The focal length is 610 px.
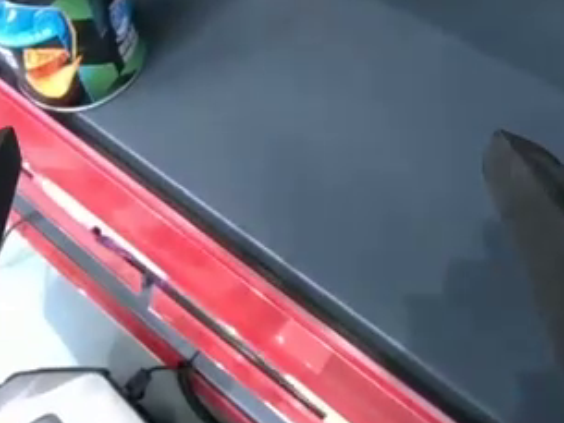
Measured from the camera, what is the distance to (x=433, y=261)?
0.798ft

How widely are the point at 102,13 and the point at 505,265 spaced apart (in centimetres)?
18.3

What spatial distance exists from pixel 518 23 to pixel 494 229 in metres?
0.11

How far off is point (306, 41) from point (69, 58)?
112mm

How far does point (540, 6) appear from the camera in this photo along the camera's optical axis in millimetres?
293

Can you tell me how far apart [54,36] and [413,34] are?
0.16m

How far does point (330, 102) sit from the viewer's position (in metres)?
0.27

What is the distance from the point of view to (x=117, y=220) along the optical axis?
281mm

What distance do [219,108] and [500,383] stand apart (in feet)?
0.51

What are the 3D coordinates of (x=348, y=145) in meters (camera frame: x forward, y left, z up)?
(0.264, -0.028, 0.029)

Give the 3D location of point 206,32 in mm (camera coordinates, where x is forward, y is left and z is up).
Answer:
(292, 37, 88)

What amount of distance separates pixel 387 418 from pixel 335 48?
16.1 centimetres

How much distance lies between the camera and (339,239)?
0.25m

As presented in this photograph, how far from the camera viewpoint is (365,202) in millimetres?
253

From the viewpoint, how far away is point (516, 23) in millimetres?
289

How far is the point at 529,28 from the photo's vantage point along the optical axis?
288mm

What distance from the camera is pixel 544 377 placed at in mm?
227

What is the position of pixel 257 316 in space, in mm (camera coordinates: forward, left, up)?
(253, 10, -43)
